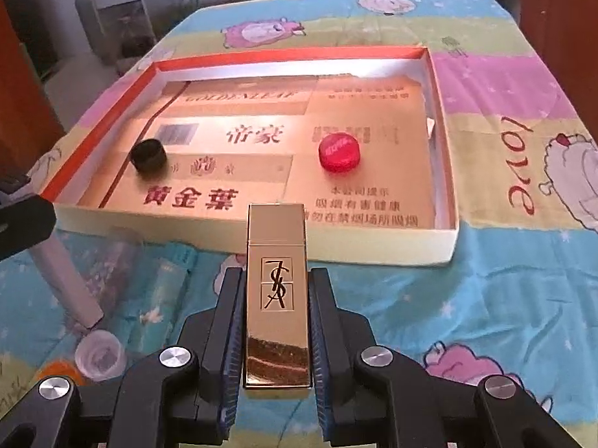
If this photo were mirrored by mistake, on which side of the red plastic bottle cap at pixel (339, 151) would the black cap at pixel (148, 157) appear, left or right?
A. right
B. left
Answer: A
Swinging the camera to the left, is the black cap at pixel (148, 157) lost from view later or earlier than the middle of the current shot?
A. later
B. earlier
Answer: A
